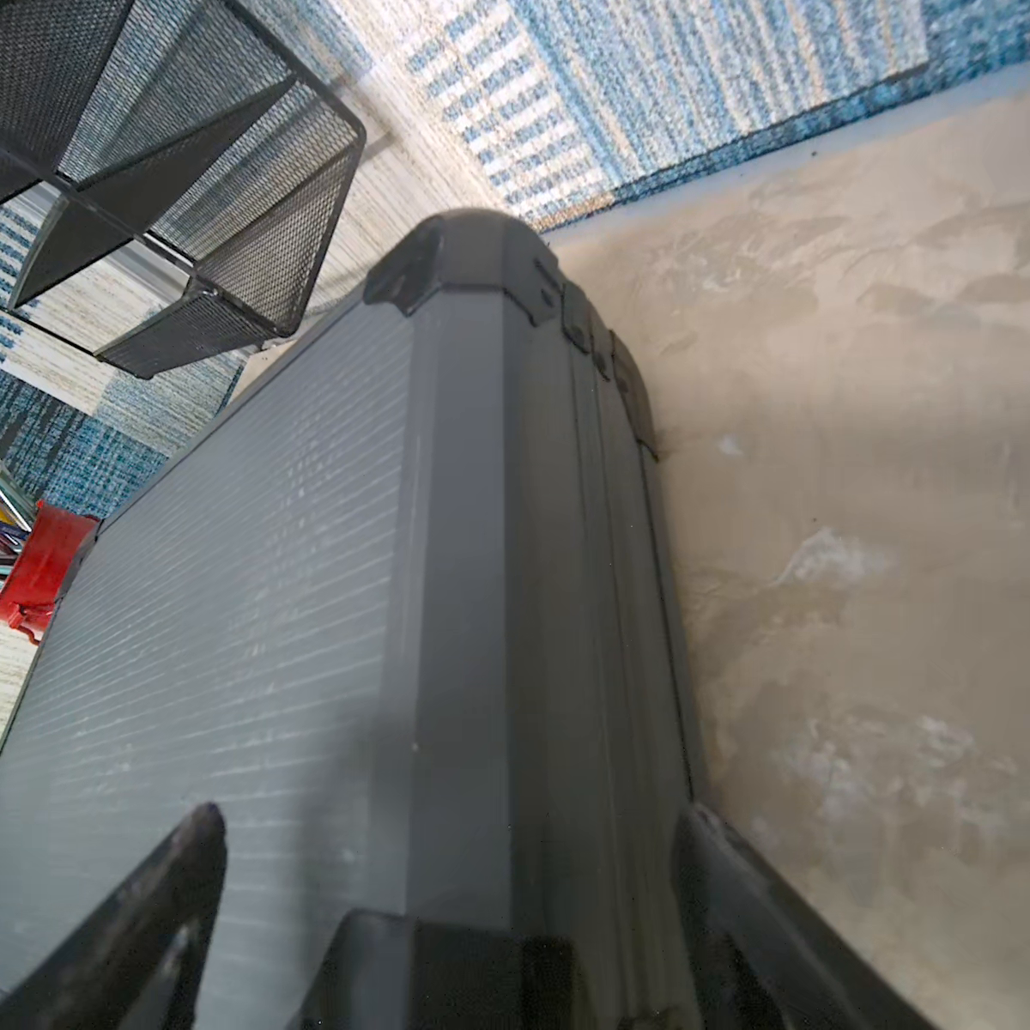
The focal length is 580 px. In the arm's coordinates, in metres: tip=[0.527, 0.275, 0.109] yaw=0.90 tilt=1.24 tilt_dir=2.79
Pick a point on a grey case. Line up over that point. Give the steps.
Grey case: at (360, 641)
Spot straight below the gripper: (455, 841)
Error right in the image ≈ -0.013 m
Error up in the image ≈ 0.032 m
Image right, in the arm's axes = (cos(yaw), sin(yaw)) = (cos(0.90), sin(0.90)) = (0.622, 0.783)
Image up, in the arm's axes = (-sin(yaw), cos(yaw)) = (-0.783, 0.622)
Move = error right · image right + error up · image up = -0.013 · (0.622, 0.783) + 0.032 · (-0.783, 0.622) = (-0.033, 0.010) m
Target = tip + move = (0.527, 0.275) + (-0.033, 0.010) = (0.494, 0.285) m
Distance to move = √((-0.033)² + 0.010²) = 0.034 m
Lined up before moving (within 0.02 m)? 0.034 ≥ 0.02, so no
